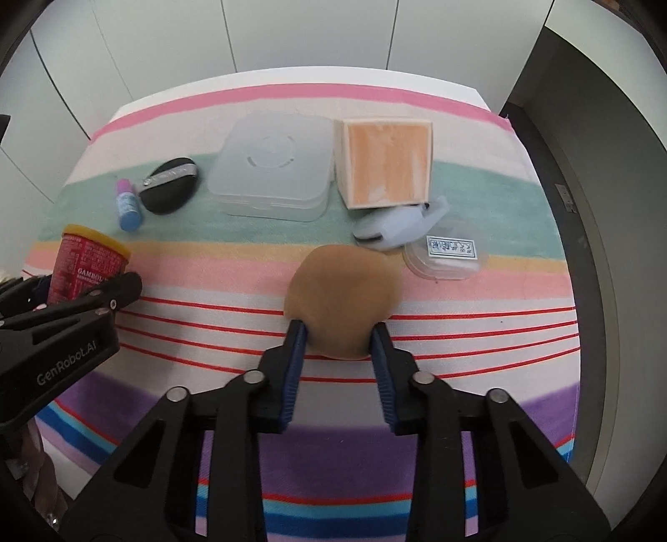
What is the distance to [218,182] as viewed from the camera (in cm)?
14.9

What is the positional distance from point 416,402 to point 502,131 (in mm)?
303

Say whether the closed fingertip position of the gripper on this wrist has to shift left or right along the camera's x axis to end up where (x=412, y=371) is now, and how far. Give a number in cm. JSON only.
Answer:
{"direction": "right", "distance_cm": 2.7}

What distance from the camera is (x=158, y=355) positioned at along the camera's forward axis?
0.432ft

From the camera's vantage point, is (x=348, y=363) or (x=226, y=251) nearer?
(x=348, y=363)

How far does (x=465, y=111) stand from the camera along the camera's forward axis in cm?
22.9

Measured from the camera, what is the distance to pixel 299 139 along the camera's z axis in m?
0.162

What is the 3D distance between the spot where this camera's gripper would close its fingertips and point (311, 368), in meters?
0.027

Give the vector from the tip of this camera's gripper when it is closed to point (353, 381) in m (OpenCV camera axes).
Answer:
(0.010, 0.029, 0.004)

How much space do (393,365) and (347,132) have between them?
0.110 metres

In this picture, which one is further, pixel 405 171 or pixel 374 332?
pixel 405 171

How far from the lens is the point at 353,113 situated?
0.696ft

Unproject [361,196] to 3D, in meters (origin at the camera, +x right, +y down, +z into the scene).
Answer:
(0.016, -0.037, 0.140)

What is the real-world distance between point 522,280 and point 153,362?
0.881 feet

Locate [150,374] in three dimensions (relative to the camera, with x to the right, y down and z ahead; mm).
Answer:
(-121, 73, 126)

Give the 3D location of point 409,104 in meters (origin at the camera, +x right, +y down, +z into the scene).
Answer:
(0.080, -0.167, 0.224)

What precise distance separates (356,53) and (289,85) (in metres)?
0.538

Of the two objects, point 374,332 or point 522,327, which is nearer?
point 374,332

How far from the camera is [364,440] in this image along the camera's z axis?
12.0cm

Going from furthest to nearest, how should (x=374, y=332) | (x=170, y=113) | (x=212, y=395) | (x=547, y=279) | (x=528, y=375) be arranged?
(x=170, y=113) > (x=547, y=279) > (x=528, y=375) > (x=374, y=332) > (x=212, y=395)

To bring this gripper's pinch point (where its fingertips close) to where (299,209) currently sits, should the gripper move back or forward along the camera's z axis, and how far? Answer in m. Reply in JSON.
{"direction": "forward", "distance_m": 0.024}

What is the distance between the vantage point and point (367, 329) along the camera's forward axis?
11.7 centimetres

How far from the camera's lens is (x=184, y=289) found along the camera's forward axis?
0.487 ft

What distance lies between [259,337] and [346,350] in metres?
0.054

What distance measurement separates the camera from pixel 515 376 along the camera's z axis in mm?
131

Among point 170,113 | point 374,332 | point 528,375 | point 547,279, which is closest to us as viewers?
point 374,332

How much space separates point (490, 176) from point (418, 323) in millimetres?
153
